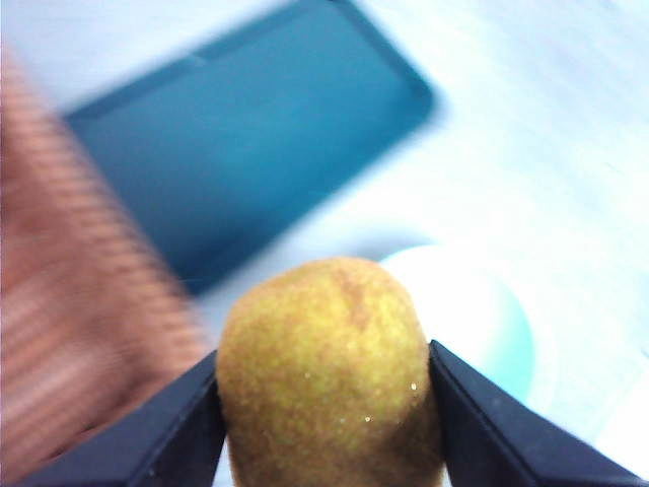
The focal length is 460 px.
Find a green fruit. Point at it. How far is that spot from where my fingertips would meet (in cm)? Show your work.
Where the fingertips would meet: pixel (335, 354), depth ≈ 12.3 cm
Green fruit: pixel (328, 401), depth ≈ 8.8 cm
Forward = object depth - fingertip depth = 8.8 - 12.3 = -3.5 cm
Right of the fingertips ≈ -0.2 cm
Down from the fingertips ≈ 0.0 cm
Straight-line distance = √(forward² + right² + down²) = √((-3.5)² + (-0.2)² + 0.0²) = 3.5 cm
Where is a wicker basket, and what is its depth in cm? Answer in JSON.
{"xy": [99, 330], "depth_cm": 27.7}
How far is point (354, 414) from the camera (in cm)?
8.8
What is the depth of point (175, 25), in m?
0.365
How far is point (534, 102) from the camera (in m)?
0.410
